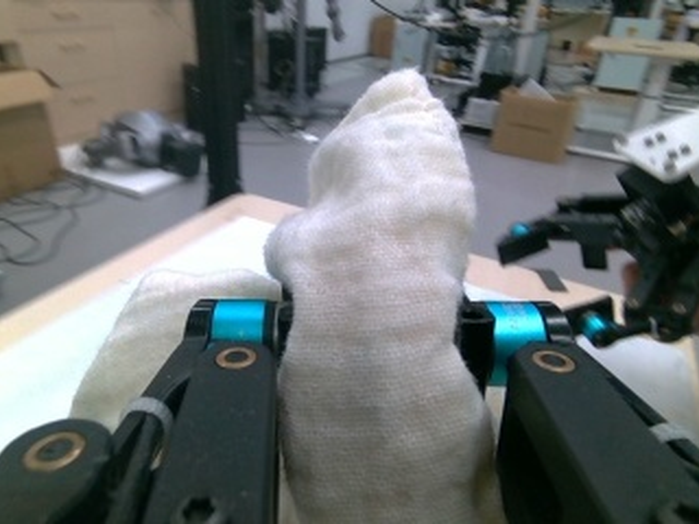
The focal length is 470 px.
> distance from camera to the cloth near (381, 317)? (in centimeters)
approx. 7.5 centimeters
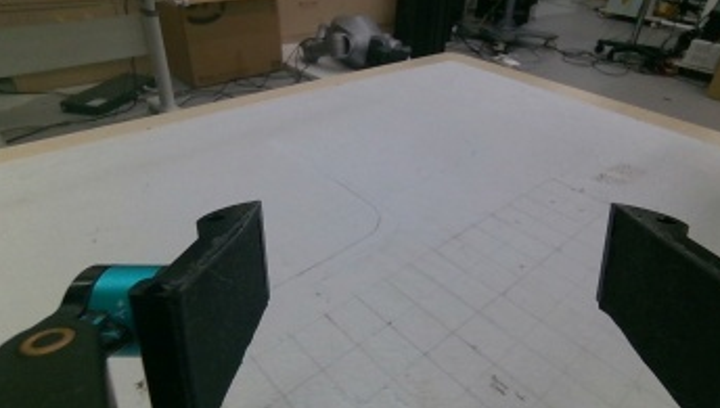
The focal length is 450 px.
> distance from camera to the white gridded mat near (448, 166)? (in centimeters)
approx. 35.1 centimeters
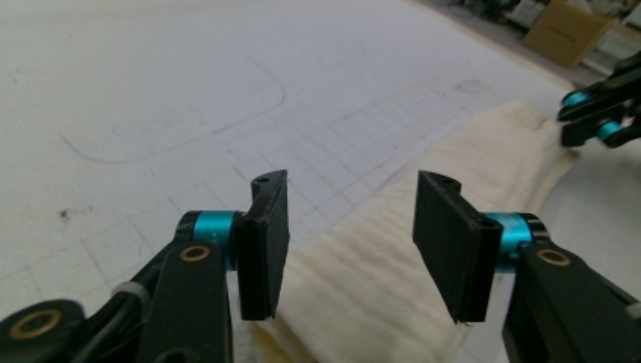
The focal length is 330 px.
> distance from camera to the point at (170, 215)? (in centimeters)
approx. 15.6 centimeters
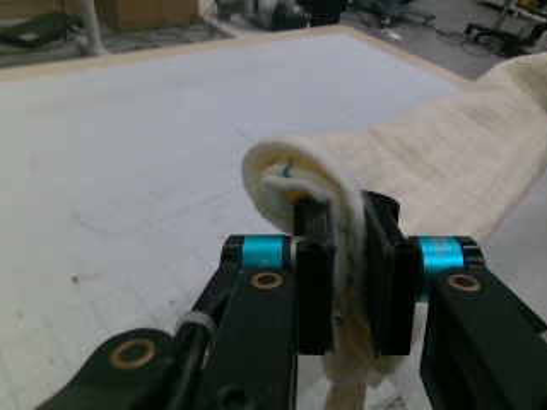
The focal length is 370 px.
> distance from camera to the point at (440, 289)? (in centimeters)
approx. 6.6 centimeters
